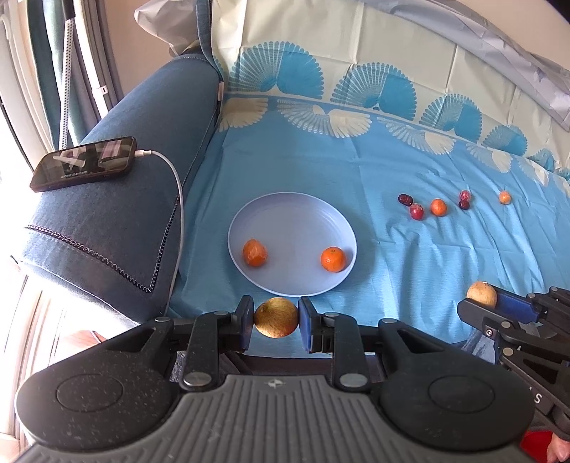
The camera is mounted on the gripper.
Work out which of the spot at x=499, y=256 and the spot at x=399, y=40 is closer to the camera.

spot at x=499, y=256

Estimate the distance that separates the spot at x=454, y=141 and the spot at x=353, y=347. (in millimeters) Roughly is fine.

882

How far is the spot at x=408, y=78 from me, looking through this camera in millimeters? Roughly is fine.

616

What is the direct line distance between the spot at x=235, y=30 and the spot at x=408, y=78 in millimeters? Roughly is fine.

514

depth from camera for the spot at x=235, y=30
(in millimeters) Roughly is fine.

542

